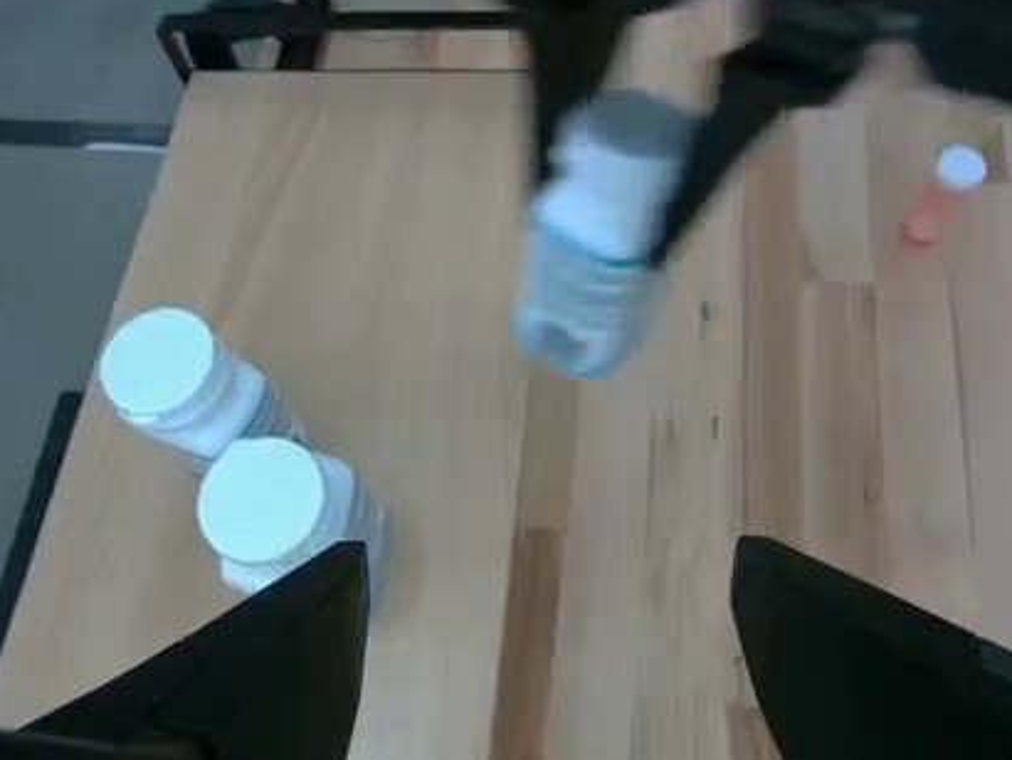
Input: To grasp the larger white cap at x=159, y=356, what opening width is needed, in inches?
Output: 1.5 in
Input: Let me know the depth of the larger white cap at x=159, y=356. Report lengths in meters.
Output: 0.253 m
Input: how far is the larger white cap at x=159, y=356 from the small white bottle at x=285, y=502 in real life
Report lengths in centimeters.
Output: 6.6 cm
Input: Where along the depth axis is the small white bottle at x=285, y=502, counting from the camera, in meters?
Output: 0.234 m
